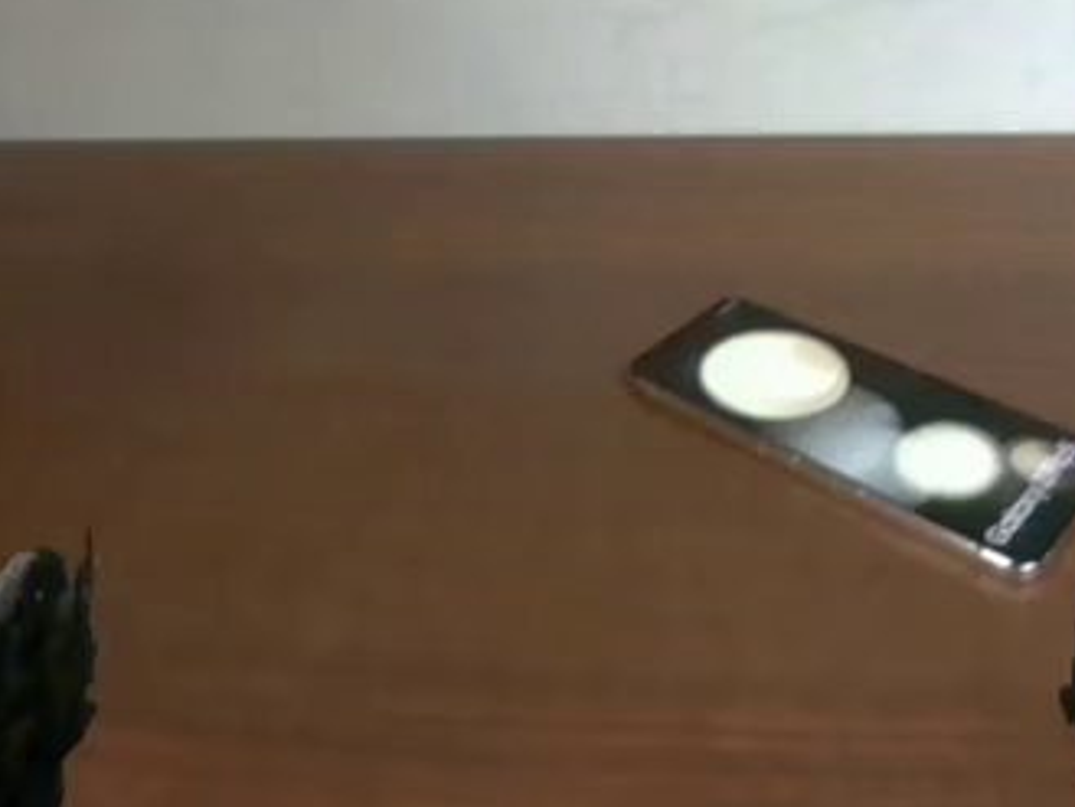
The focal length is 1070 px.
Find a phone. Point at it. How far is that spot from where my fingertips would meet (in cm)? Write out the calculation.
Where the fingertips would meet: pixel (593, 628), depth ≈ 9.5 cm
Phone: pixel (903, 442), depth ≈ 37.2 cm
Forward = object depth − fingertip depth = 37.2 − 9.5 = 27.7 cm
Right of the fingertips ≈ 10.6 cm
Down from the fingertips ≈ 3.3 cm
Total distance = √(forward² + right² + down²) = √(27.7² + 10.6² + 3.3²) = 29.8 cm
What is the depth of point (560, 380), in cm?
43.0
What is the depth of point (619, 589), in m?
0.331
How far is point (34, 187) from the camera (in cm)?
64.2
